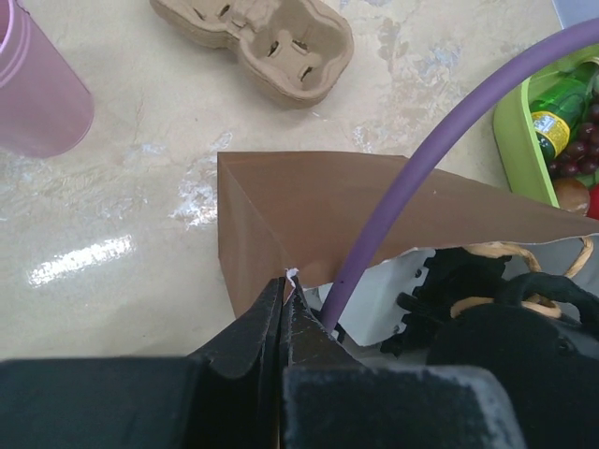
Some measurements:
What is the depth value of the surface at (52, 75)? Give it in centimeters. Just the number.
29.0
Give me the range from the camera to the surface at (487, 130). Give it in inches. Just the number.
19.7
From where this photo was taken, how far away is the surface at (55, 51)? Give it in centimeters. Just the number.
29.5
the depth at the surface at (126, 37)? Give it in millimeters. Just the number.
397
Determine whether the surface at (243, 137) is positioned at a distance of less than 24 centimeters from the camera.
Nope.
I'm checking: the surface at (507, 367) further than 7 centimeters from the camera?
Yep.
